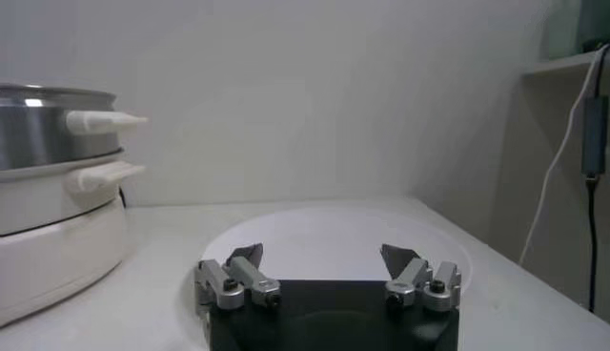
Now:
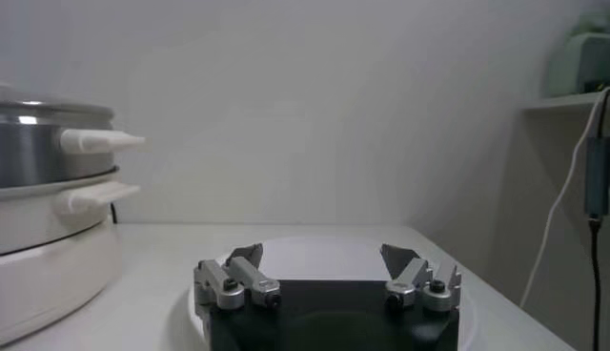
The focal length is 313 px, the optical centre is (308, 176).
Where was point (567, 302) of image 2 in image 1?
[566, 262]
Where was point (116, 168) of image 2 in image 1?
[122, 149]
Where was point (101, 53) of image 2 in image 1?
[95, 38]
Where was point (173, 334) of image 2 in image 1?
[188, 300]
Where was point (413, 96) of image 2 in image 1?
[409, 66]
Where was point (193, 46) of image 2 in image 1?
[186, 26]
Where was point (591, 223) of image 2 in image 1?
[588, 183]
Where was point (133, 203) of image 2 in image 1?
[141, 186]
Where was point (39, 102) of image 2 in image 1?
[42, 86]
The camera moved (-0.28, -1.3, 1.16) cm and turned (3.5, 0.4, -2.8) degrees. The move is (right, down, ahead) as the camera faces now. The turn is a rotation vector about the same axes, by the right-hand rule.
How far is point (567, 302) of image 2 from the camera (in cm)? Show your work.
Match in image 1: (566, 262)
Lens distortion: small
Without the rotation = (566, 262) rotated by (-3.5, -0.4, 2.8) degrees = (562, 295)
Shift in y = 295 - 302 = -7 px, too small to triangulate
Depth by eye: about 78.2 cm
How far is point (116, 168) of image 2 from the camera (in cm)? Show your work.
Match in image 1: (122, 149)
Lens distortion: small
Without the rotation = (122, 149) rotated by (-3.5, -0.4, 2.8) degrees = (121, 159)
Shift in y = 159 - 168 = -9 px, too small to triangulate
Depth by eye: about 39.1 cm
